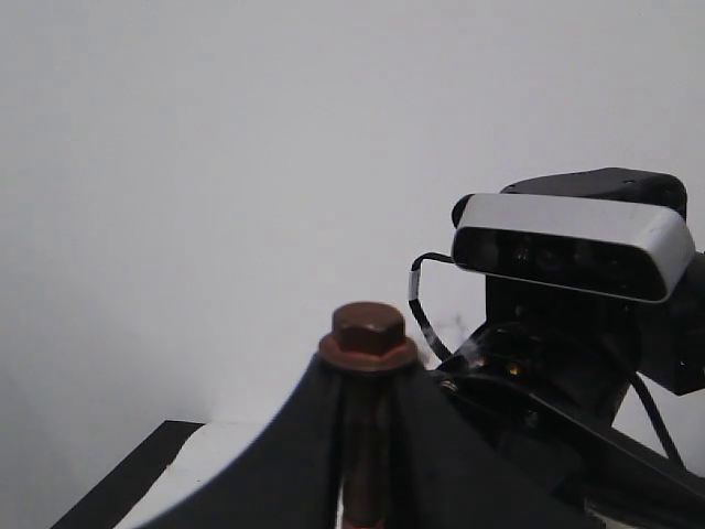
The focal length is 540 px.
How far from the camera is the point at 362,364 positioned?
0.316 ft

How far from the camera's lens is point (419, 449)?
0.259ft

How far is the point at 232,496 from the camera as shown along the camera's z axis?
0.066 meters

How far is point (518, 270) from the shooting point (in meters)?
0.194

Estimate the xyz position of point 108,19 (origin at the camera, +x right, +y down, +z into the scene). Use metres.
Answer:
(-0.262, -0.237, 0.588)

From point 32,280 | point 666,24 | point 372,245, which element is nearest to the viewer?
point 666,24

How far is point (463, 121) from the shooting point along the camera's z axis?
21.03 inches

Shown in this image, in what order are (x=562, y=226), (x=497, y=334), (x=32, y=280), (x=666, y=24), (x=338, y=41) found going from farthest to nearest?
(x=32, y=280)
(x=338, y=41)
(x=666, y=24)
(x=497, y=334)
(x=562, y=226)

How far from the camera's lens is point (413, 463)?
77 millimetres

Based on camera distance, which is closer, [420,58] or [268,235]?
[420,58]

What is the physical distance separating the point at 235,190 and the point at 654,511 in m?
0.537

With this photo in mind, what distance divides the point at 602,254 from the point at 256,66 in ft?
1.556

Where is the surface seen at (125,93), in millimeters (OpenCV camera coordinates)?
(-257, -166, 616)

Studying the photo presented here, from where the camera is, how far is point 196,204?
648 mm

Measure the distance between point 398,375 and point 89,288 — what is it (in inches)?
28.78

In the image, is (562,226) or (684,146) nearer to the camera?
(562,226)

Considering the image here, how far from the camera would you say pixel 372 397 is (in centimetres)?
9.6

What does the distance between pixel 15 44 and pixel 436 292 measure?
0.559 meters

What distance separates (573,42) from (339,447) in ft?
1.574

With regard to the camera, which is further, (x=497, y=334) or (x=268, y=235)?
(x=268, y=235)

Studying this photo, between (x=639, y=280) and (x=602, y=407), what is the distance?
54mm

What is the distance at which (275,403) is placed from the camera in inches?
28.86

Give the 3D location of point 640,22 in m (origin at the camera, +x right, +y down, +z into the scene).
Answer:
(0.244, -0.186, 0.467)
